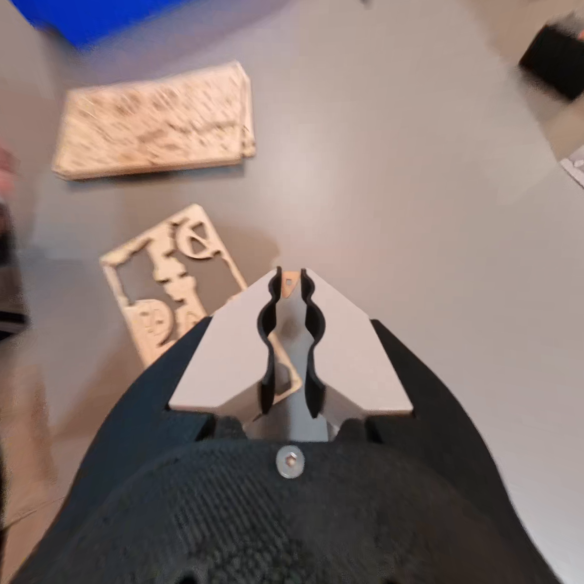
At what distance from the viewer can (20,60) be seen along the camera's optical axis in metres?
0.273

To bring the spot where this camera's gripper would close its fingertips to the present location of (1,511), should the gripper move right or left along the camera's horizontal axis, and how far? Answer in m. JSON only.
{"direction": "left", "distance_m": 0.242}

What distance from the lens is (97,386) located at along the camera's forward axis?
178 mm

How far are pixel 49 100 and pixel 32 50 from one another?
0.086 meters

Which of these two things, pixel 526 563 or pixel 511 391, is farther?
pixel 511 391

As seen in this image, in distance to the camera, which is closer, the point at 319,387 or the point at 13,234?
the point at 319,387

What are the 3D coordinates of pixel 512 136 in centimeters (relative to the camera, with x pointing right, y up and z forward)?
(17.7, 12.5, 19.6)

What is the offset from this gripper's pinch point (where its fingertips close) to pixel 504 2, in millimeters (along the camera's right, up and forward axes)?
(200, 258, 78)

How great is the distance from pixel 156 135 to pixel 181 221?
0.273 feet

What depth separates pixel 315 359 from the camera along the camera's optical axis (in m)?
0.077

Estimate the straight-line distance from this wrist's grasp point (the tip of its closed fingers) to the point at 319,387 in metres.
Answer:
0.092

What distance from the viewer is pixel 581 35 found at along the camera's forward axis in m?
0.178

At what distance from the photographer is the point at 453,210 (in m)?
0.186

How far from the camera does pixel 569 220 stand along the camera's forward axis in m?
0.176

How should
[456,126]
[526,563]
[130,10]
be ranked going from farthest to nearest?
[130,10] > [456,126] > [526,563]

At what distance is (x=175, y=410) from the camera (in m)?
0.063

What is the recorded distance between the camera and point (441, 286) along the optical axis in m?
0.173

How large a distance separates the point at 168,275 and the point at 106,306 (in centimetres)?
5.5

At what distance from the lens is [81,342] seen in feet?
0.615

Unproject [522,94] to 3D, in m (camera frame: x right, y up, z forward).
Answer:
(0.193, 0.165, 0.205)

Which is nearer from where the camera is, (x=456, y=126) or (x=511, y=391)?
(x=511, y=391)

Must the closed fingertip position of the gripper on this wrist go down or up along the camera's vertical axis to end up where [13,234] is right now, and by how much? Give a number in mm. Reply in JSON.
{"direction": "up", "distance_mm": 36}

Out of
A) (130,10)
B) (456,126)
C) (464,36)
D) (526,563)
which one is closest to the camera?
(526,563)

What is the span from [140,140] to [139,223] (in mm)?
75

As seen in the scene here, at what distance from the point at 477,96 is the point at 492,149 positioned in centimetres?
5.4

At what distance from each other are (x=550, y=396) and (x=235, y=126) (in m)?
0.299

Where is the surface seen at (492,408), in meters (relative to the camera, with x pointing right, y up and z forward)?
(0.124, -0.072, 0.151)
